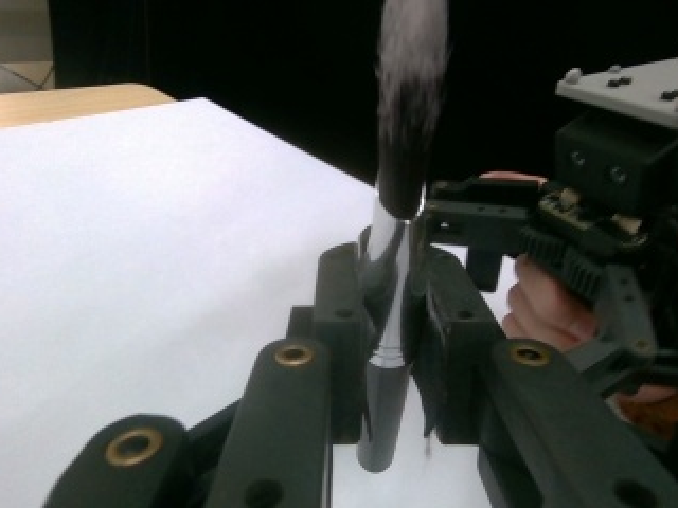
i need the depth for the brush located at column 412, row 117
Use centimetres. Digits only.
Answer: 6.6
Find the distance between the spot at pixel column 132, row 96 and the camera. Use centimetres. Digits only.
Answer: 56.0
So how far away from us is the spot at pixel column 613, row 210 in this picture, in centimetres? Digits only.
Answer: 19.2
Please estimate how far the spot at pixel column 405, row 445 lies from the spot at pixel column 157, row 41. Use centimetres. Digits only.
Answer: 137.4
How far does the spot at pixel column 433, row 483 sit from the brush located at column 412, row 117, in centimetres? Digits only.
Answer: 22.8
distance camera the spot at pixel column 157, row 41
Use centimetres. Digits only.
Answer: 129.6
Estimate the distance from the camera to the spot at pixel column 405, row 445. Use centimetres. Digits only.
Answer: 25.4
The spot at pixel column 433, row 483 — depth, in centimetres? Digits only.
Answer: 24.1
